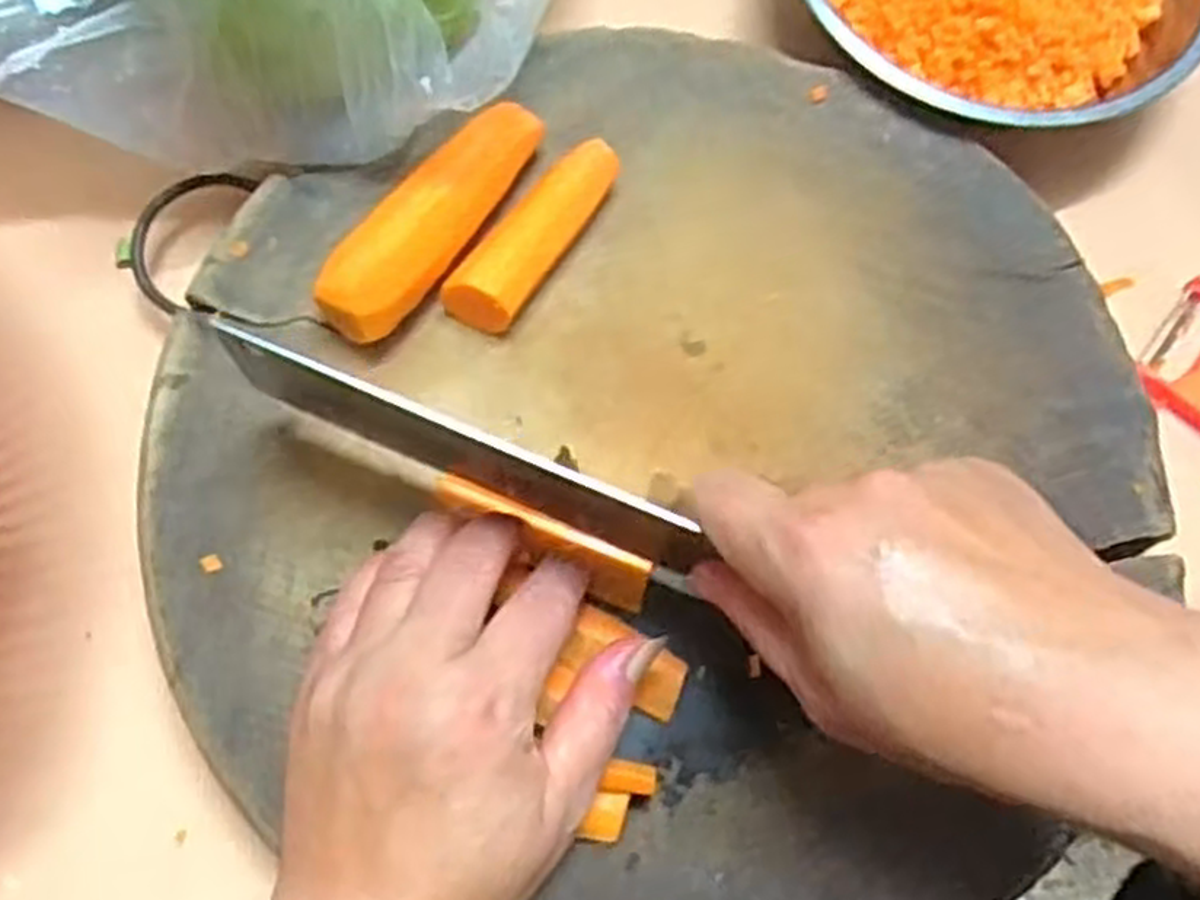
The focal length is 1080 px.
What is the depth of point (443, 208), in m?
0.38
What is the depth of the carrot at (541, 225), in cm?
39.6
